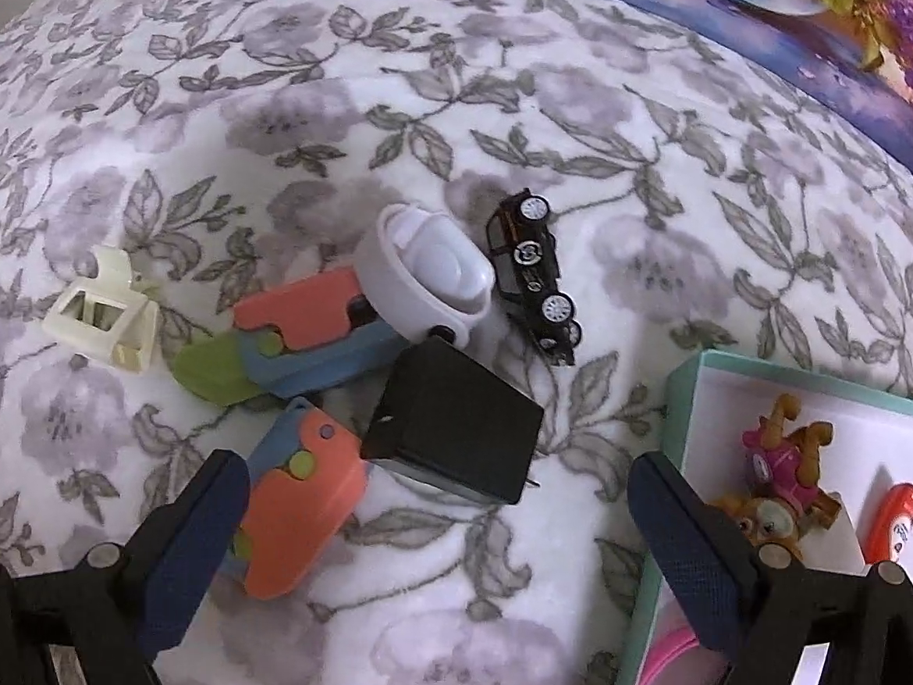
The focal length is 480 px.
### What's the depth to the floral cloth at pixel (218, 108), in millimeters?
233 mm

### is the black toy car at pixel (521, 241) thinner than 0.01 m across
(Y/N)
N

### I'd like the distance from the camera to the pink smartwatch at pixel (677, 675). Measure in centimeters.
13.9 cm

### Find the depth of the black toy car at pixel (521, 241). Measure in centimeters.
18.4 cm

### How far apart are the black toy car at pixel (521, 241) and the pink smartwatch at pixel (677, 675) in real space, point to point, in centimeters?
19.4 cm

